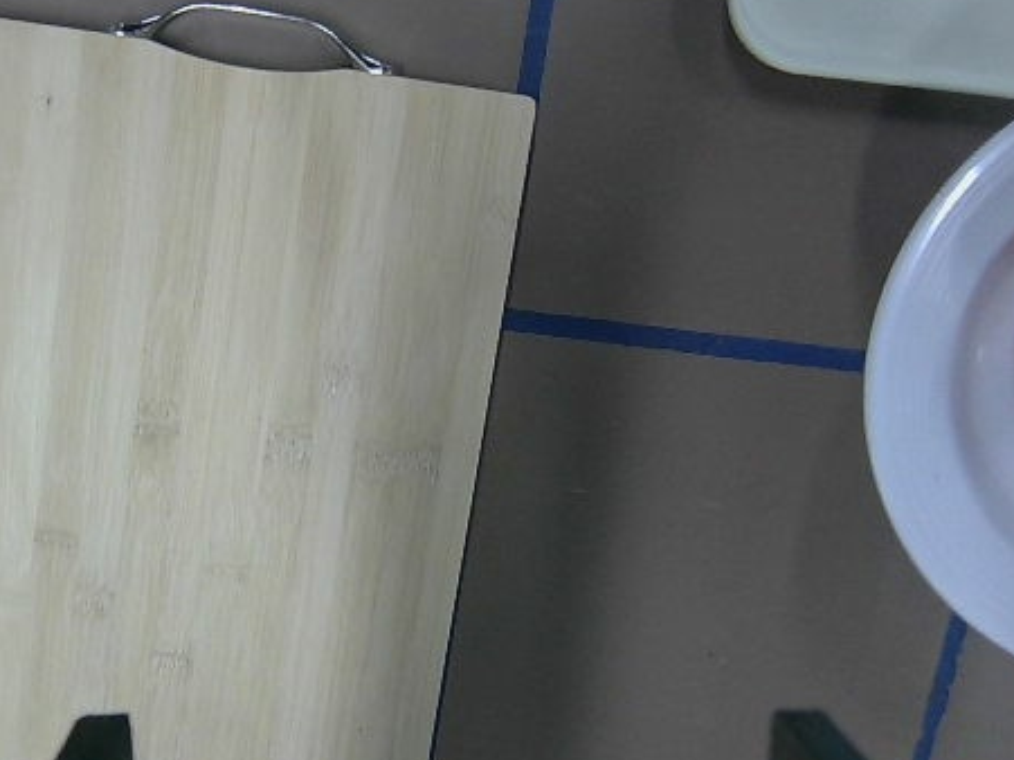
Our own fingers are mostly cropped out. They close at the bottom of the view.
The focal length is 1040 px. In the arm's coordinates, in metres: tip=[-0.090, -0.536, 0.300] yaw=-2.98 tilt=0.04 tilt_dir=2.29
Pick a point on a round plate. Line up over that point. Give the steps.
Round plate: at (967, 367)
Going straight down, the gripper lands at: (378, 397)
Gap right in the picture ~ 0.250 m
Gap up in the picture ~ 0.008 m
Picture right, in the arm's axes = (cos(yaw), sin(yaw)) = (cos(-2.98), sin(-2.98)) = (-0.987, -0.161)
Picture up, in the arm's axes = (-sin(yaw), cos(yaw)) = (0.161, -0.987)
Move = gap right * picture right + gap up * picture up = 0.250 * (-0.987, -0.161) + 0.008 * (0.161, -0.987) = (-0.245, -0.048) m
Target = tip + move = (-0.090, -0.536) + (-0.245, -0.048) = (-0.335, -0.584) m
Distance to move = sqrt((-0.245)**2 + (-0.048)**2) = 0.250 m
Lined up to begin with (within 0.02 m)? 0.250 >= 0.02, so no
